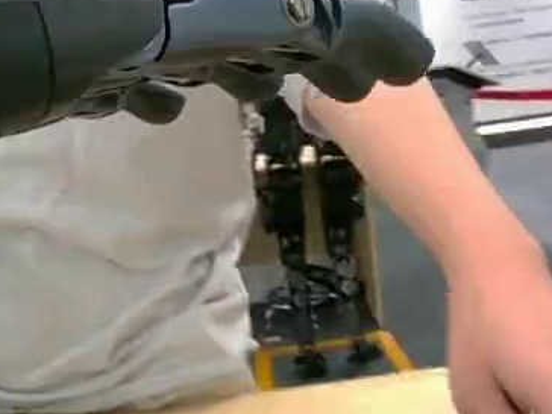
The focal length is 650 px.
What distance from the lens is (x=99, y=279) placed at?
0.59 meters

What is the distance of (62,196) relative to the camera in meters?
0.56

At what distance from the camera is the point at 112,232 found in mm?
572

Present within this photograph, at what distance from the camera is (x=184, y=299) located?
1.993 ft

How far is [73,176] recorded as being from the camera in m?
0.56

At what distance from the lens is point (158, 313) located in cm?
60.2
